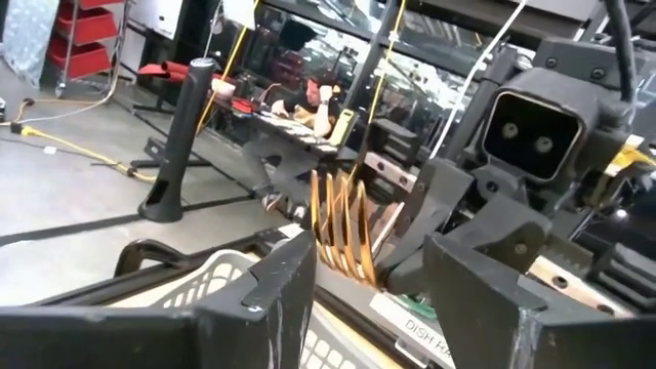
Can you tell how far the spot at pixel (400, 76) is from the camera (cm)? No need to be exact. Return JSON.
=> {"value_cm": 325}
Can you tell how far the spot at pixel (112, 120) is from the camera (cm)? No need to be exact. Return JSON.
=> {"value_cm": 339}
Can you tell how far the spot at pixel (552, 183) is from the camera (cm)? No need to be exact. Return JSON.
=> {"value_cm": 18}
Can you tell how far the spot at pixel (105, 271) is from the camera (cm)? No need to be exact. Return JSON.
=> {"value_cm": 160}
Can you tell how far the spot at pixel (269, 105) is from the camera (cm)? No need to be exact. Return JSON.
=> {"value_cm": 258}
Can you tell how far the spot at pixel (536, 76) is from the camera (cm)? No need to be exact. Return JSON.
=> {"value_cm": 18}
